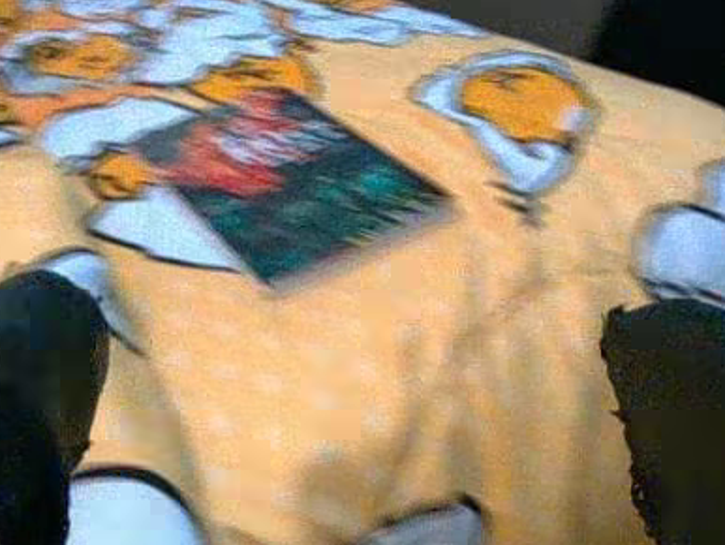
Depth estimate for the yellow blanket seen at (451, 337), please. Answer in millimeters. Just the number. 406
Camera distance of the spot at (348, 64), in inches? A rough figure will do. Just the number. 26
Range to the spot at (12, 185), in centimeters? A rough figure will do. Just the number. 42
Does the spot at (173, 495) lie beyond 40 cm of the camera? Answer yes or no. No.
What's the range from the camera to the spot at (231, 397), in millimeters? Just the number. 356
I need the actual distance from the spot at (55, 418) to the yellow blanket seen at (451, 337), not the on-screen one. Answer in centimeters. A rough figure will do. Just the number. 34
